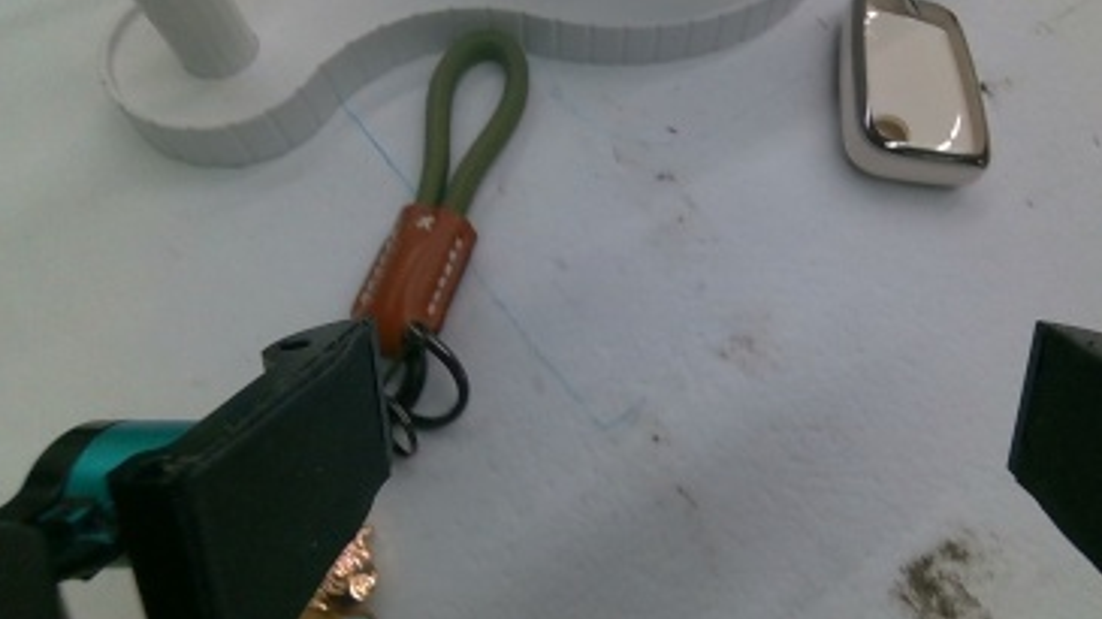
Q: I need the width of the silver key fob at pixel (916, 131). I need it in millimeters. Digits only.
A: 42
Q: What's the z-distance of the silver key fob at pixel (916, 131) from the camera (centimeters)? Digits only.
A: 18.5
